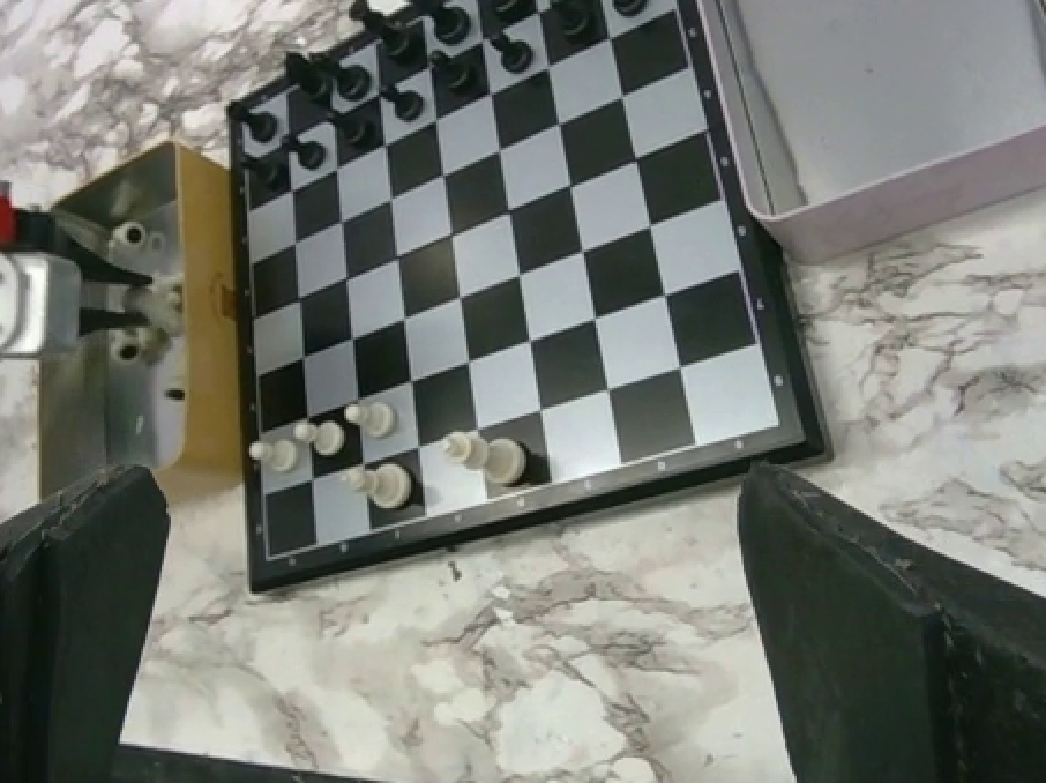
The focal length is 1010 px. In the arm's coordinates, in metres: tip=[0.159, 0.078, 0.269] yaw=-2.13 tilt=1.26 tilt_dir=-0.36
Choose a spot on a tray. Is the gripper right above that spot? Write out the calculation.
Tray: at (901, 65)
Spot straight below the gripper: (852, 609)
Error right in the picture ≈ 0.046 m
Error up in the picture ≈ 0.204 m
Picture right, in the arm's axes = (cos(yaw), sin(yaw)) = (cos(-2.13), sin(-2.13)) = (-0.531, -0.848)
Picture up, in the arm's axes = (-sin(yaw), cos(yaw)) = (0.848, -0.531)
Move = error right · picture right + error up · picture up = 0.046 · (-0.531, -0.848) + 0.204 · (0.848, -0.531) = (0.149, -0.147) m
Goal = tip + move = (0.159, 0.078) + (0.149, -0.147) = (0.308, -0.069) m
Length of the move = √(0.149² + (-0.147)²) = 0.209 m
Lined up (within 0.02 m)? 0.209 ≥ 0.02, so no
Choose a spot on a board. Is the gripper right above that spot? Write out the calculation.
Board: at (513, 264)
Spot straight below the gripper: (852, 609)
Error right in the picture ≈ -0.123 m
Error up in the picture ≈ 0.155 m
Picture right, in the arm's axes = (cos(yaw), sin(yaw)) = (cos(-2.13), sin(-2.13)) = (-0.531, -0.848)
Picture up, in the arm's axes = (-sin(yaw), cos(yaw)) = (0.848, -0.531)
Move = error right · picture right + error up · picture up = -0.123 · (-0.531, -0.848) + 0.155 · (0.848, -0.531) = (0.197, 0.022) m
Goal = tip + move = (0.159, 0.078) + (0.197, 0.022) = (0.356, 0.100) m
Length of the move = √(0.197² + 0.022²) = 0.198 m
Lined up (within 0.02 m)? 0.198 ≥ 0.02, so no
